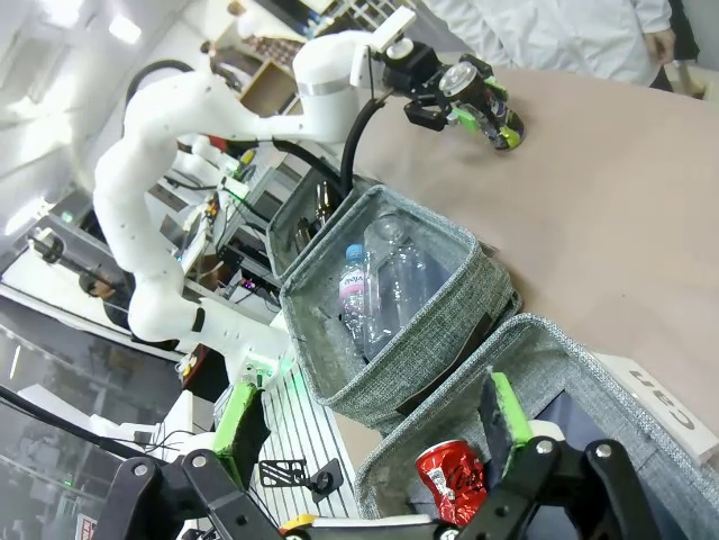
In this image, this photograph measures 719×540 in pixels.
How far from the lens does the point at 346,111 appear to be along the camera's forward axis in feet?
2.06

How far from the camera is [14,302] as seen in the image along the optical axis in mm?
2726

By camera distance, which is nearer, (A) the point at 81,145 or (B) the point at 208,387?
(B) the point at 208,387

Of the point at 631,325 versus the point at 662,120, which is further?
the point at 662,120

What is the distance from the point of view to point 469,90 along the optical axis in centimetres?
46.5

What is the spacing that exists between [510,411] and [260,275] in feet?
8.39

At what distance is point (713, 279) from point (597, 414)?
0.15 m

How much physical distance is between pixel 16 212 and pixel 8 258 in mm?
493

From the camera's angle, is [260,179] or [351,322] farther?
[260,179]

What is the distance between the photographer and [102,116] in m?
3.43

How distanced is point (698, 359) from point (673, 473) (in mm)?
91

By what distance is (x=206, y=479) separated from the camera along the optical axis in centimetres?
8.6

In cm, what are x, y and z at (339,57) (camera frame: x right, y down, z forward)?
(-3.2, -33.9, 56.3)

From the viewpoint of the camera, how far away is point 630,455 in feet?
0.77

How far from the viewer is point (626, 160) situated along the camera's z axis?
0.37 m

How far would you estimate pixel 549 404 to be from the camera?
1.030 feet

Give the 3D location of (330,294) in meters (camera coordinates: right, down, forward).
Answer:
(-0.046, 0.023, 0.628)
